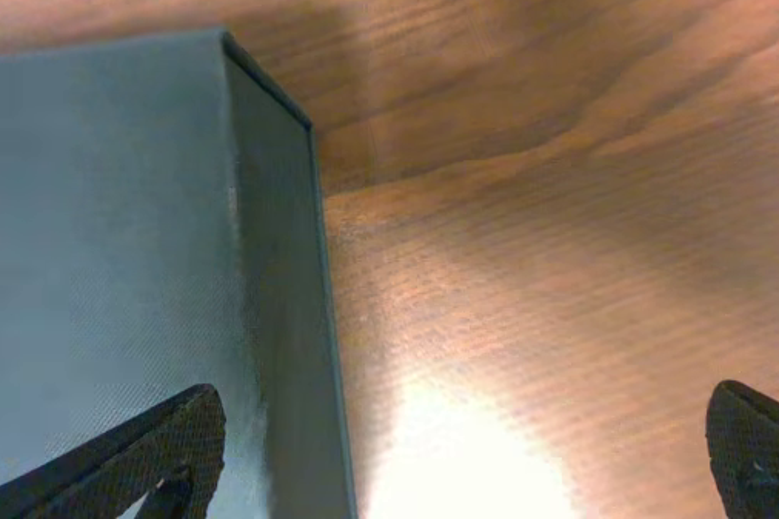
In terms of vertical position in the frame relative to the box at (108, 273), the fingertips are further down.
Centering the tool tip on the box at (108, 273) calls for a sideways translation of 8.8 cm left.
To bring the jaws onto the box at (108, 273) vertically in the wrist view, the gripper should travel 1.2 cm up.
